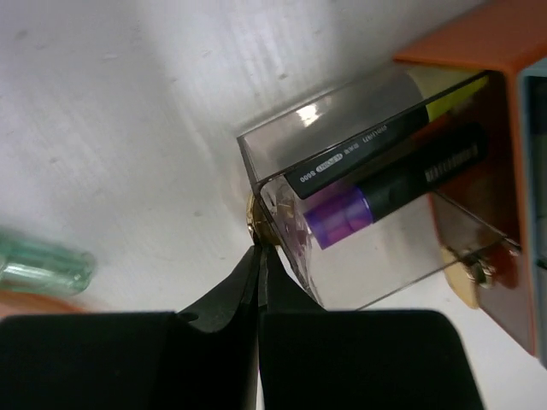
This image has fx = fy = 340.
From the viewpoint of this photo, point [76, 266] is 17.3 centimetres away.
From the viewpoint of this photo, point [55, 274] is 16.8 centimetres away.
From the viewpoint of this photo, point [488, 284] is 18.5 centimetres away.
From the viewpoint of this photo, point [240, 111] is 16.3 centimetres away.
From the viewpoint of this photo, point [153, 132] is 15.8 centimetres away.
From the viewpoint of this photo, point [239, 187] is 18.0 centimetres away.
